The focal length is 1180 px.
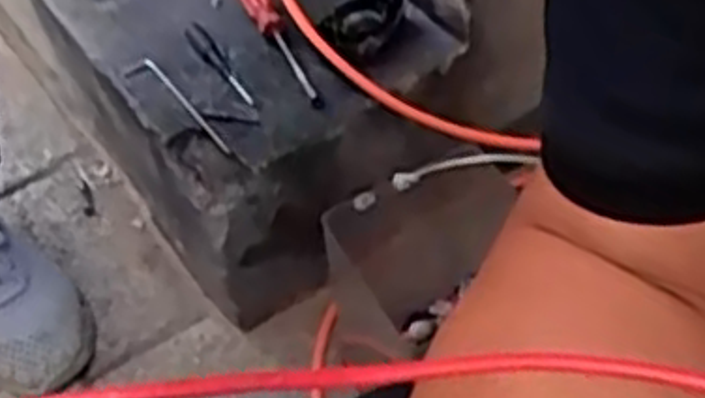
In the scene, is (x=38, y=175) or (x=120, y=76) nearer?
(x=120, y=76)

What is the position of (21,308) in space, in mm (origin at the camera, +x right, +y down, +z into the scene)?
(-279, 92, 984)

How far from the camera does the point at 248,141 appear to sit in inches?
36.18

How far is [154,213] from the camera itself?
108.6 centimetres

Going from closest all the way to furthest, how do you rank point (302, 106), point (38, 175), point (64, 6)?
point (302, 106) → point (64, 6) → point (38, 175)

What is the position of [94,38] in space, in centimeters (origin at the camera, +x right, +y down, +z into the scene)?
(-22.3, -13.9, 101.4)

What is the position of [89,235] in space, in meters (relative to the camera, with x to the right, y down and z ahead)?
(-0.245, 0.034, 1.086)

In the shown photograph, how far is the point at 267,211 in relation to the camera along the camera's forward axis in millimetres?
943

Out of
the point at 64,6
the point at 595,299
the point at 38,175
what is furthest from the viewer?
the point at 38,175

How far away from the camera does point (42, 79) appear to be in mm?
1237

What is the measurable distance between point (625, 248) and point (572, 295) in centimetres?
2.1

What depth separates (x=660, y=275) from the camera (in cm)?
34.9

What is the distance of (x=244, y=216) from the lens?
924 mm

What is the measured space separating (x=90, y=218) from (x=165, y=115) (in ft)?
0.634

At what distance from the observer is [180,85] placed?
0.961 meters

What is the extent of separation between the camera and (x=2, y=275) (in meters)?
0.989

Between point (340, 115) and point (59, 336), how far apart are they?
0.999 feet

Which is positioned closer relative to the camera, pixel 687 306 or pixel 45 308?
pixel 687 306

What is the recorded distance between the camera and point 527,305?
0.348m

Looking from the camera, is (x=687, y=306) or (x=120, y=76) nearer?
(x=687, y=306)

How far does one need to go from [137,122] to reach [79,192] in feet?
0.619

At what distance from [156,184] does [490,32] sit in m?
0.310

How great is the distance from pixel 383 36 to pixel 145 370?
0.350 m
